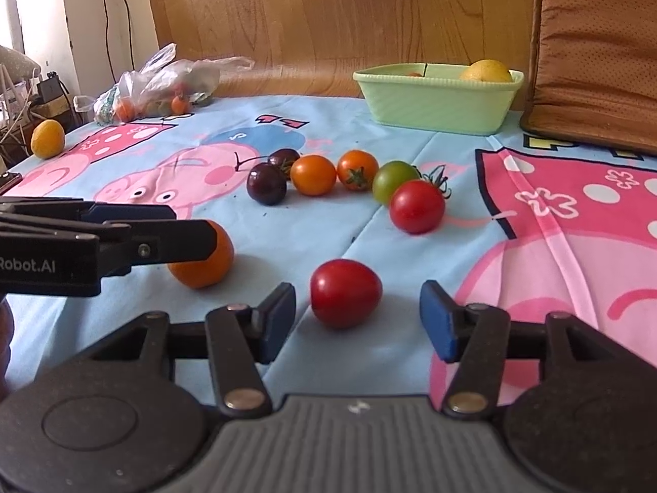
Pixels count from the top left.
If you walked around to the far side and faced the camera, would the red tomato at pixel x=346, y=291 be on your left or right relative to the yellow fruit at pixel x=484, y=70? Right
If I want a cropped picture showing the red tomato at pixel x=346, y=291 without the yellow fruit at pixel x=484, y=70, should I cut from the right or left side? Right
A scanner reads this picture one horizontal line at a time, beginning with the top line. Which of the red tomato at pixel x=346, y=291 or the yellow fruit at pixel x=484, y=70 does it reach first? The yellow fruit
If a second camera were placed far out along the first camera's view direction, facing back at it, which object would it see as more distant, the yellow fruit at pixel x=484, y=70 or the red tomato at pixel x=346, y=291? The red tomato
